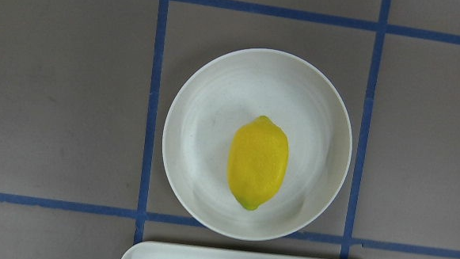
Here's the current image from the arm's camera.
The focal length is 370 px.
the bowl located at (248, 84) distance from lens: 40 cm
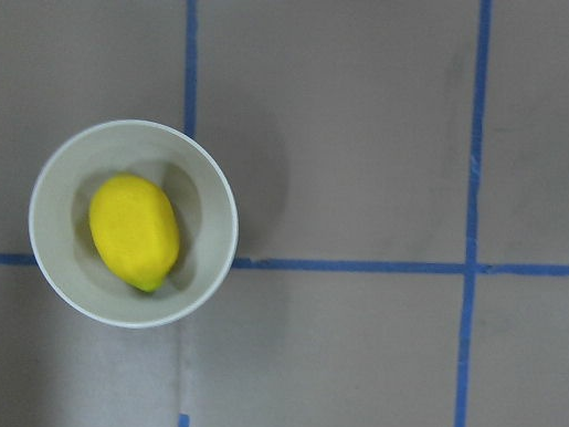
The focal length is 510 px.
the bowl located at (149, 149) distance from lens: 41 cm
